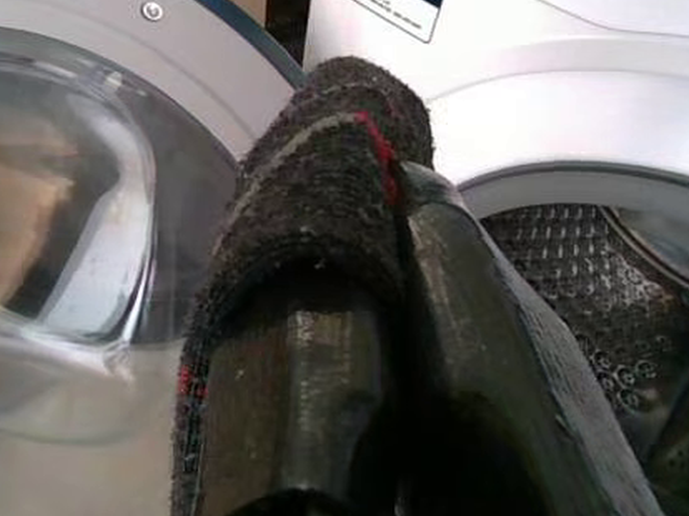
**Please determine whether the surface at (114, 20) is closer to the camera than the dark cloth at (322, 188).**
No

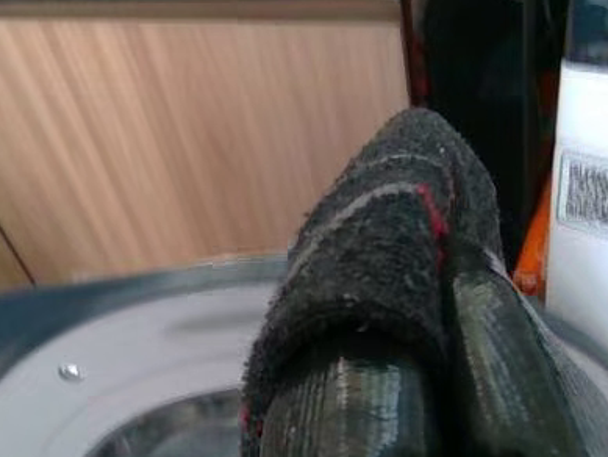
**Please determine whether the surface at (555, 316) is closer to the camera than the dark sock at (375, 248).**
No

